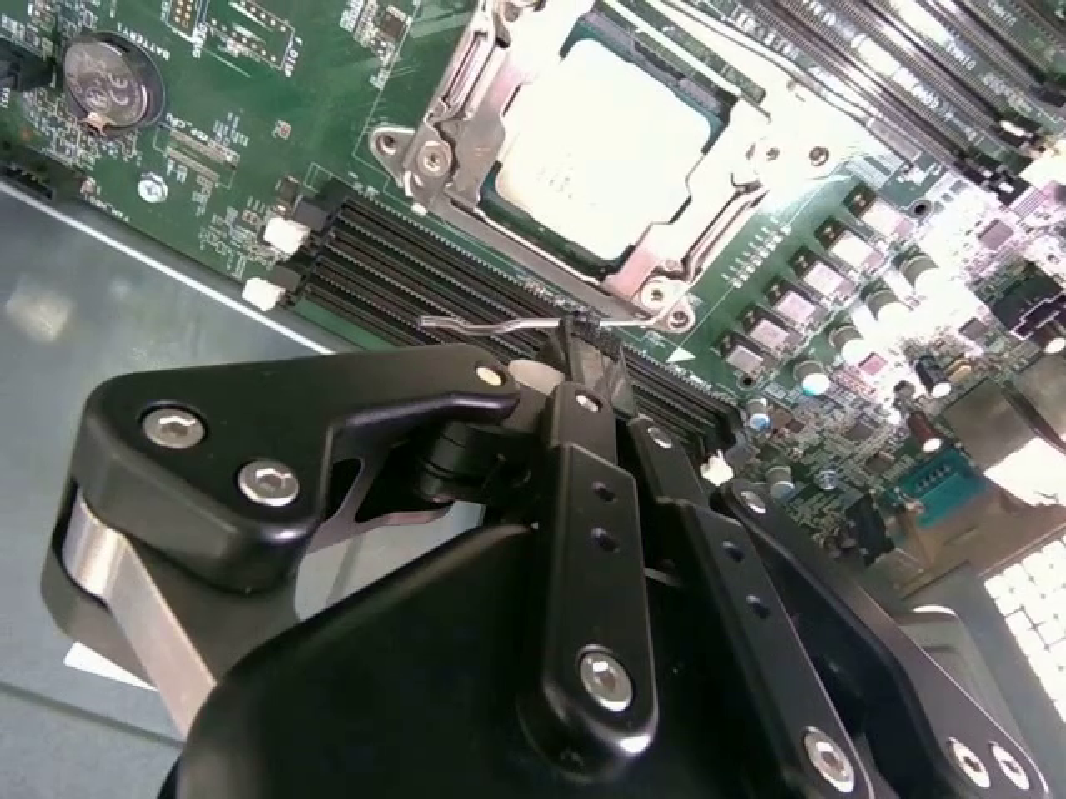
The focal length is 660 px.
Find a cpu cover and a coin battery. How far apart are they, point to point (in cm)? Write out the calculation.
Cpu cover: pixel (453, 132), depth ≈ 16.4 cm
Coin battery: pixel (109, 75), depth ≈ 16.1 cm
Gap across the image ≈ 8.6 cm
Depth gap = 16.4 - 16.1 = 0.3 cm
Distance = √(gap across the image² + depth gap²) = √(8.6² + 0.3²) = 8.6 cm
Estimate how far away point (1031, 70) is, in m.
0.15
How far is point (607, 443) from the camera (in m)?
0.12
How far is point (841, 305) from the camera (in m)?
0.19
